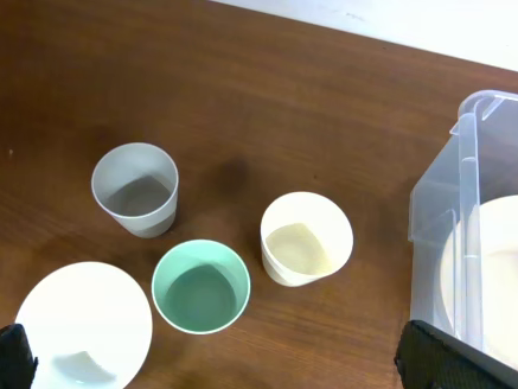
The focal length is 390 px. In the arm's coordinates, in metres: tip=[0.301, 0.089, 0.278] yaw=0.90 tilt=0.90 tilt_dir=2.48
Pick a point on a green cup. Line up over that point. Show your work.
Green cup: pixel (200, 278)
Where the gripper would land: (218, 376)
Error right in the image ≈ -0.019 m
Error up in the image ≈ 0.090 m
Image right, in the arm's axes = (cos(yaw), sin(yaw)) = (cos(0.90), sin(0.90)) = (0.622, 0.783)
Image up, in the arm's axes = (-sin(yaw), cos(yaw)) = (-0.783, 0.622)
Move = error right * image right + error up * image up = -0.019 * (0.622, 0.783) + 0.090 * (-0.783, 0.622) = (-0.082, 0.041) m
Goal = tip + move = (0.301, 0.089) + (-0.082, 0.041) = (0.219, 0.130) m
Distance to move = sqrt((-0.082)^2 + 0.041^2) = 0.092 m
Already lined up (within 0.02 m)? 0.092 >= 0.02, so no
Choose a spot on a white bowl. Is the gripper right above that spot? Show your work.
White bowl: pixel (84, 314)
Where the gripper would land: (218, 376)
Error right in the image ≈ -0.132 m
Error up in the image ≈ 0.054 m
Image right, in the arm's axes = (cos(yaw), sin(yaw)) = (cos(0.90), sin(0.90)) = (0.622, 0.783)
Image up, in the arm's axes = (-sin(yaw), cos(yaw)) = (-0.783, 0.622)
Move = error right * image right + error up * image up = -0.132 * (0.622, 0.783) + 0.054 * (-0.783, 0.622) = (-0.124, -0.070) m
Goal = tip + move = (0.301, 0.089) + (-0.124, -0.070) = (0.177, 0.019) m
Distance to move = sqrt((-0.124)^2 + (-0.070)^2) = 0.142 m
Lined up (within 0.02 m)? 0.142 >= 0.02, so no
